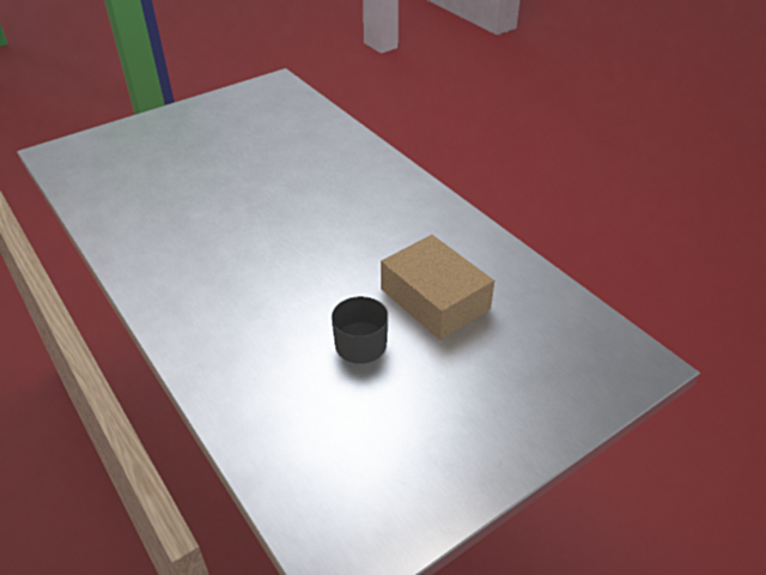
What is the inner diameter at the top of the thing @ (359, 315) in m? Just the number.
0.080
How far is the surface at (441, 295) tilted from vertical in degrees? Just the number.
90
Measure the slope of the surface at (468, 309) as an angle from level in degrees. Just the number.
90
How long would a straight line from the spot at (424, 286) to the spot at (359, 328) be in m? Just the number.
0.117
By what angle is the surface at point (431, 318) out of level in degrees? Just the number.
90
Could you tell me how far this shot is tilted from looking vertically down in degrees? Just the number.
47
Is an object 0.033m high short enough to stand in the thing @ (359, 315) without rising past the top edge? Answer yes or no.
yes
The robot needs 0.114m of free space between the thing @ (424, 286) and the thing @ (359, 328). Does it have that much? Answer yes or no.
no
